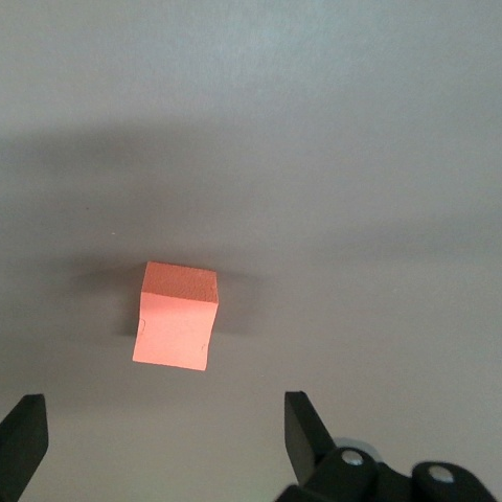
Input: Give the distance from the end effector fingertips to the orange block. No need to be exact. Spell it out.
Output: Six inches
